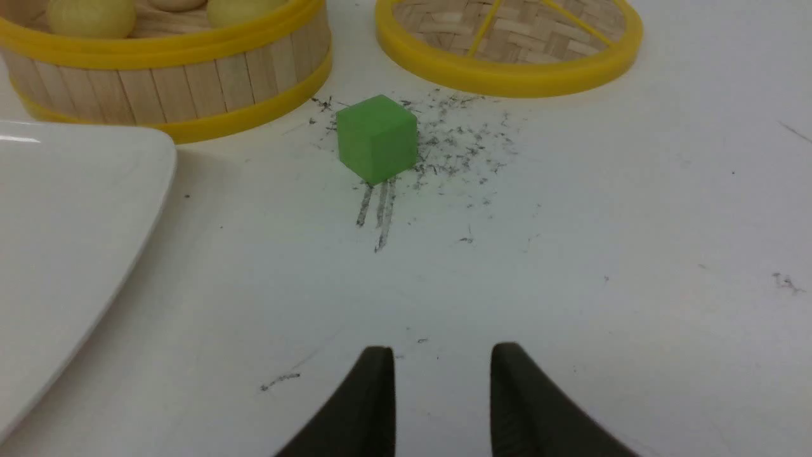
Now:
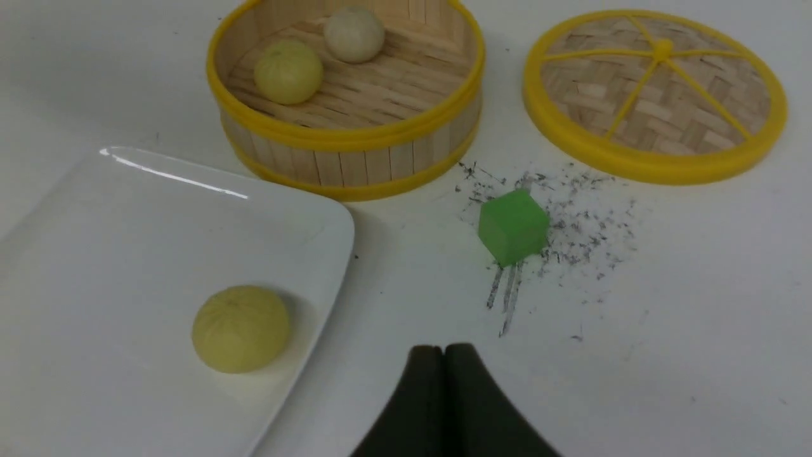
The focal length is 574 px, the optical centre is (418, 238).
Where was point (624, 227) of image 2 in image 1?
[501, 136]
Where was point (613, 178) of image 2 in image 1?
[482, 97]
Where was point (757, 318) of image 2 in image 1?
[657, 197]
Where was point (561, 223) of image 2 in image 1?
[433, 140]
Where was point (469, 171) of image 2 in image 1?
[325, 105]
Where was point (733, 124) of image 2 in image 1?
[593, 33]
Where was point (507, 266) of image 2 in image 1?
[378, 184]
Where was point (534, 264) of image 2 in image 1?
[408, 179]
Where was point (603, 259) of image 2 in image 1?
[484, 166]
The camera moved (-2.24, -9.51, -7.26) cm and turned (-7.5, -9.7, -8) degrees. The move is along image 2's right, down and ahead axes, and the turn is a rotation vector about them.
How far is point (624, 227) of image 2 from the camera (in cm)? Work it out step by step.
Match in image 1: (501, 136)
Lens distortion: small
Without the rotation = (501, 136) rotated by (7.5, 9.7, 8) degrees = (628, 71)
Parallax in y = 71 - 227 = -156 px
Pixels from centre = 71 - 238 = -167 px
Depth = (focal length * move down - pixels from centre * move ahead) / parallax = (574 * (-9.51) - (-167) * (-7.26)) / (-156) = (-5458.74 - 1212.42) / (-156) = -6671.16 / (-156) = 42.8 cm
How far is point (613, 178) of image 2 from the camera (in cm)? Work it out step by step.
Match in image 1: (482, 97)
Lens distortion: small
Without the rotation = (482, 97) rotated by (7.5, 9.7, 8) degrees = (614, 26)
Parallax in y = 26 - 178 = -152 px
Pixels from centre = 26 - 238 = -212 px
Depth = (focal length * move down - pixels from centre * move ahead) / parallax = (574 * (-9.51) - (-212) * (-7.26)) / (-152) = (-5458.74 - 1539.12) / (-152) = -6997.86 / (-152) = 46.0 cm
